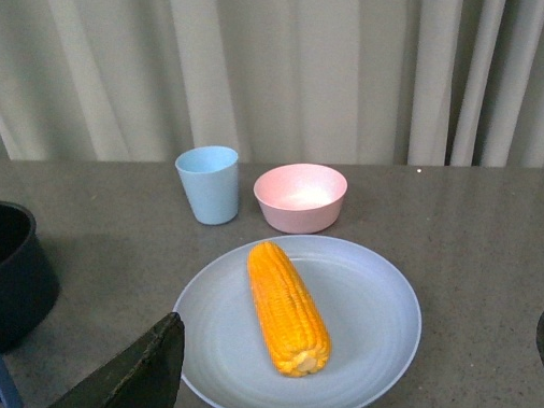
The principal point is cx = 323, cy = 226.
Q1. Estimate the camera-relative 3D coordinates of the corn. Units: millimeters. Axes: x forward, y left, z up.
A1. (347, 24, -83)

